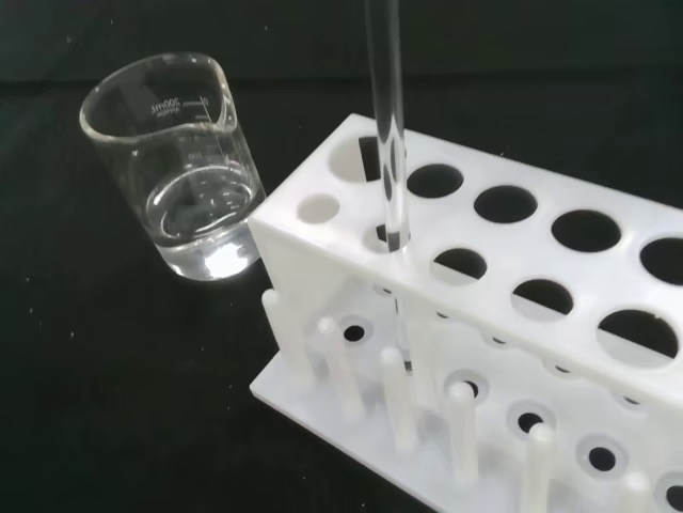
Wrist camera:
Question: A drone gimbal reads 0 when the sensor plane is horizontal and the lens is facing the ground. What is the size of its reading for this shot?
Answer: Around 43°.

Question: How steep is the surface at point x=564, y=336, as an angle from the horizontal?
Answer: Around 4°.

